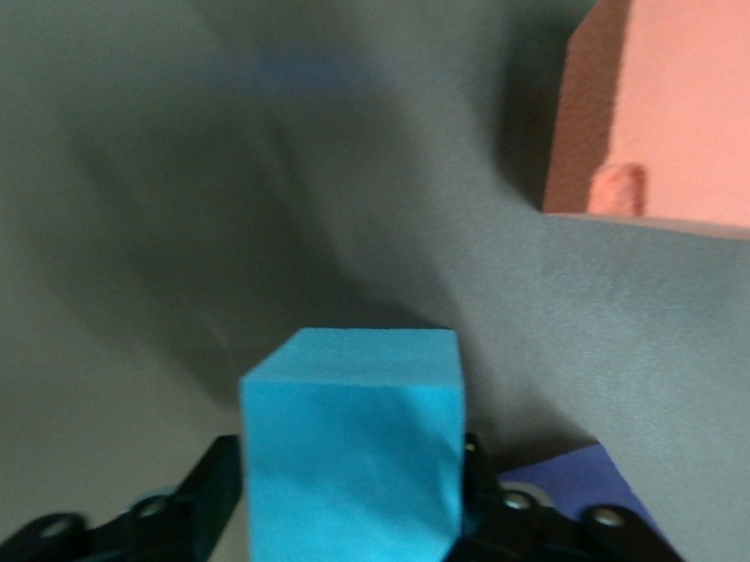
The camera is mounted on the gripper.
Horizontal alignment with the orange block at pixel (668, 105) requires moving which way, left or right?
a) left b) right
b
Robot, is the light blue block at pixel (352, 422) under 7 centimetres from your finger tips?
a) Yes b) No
a
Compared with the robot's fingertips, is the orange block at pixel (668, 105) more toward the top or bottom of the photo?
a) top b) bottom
a
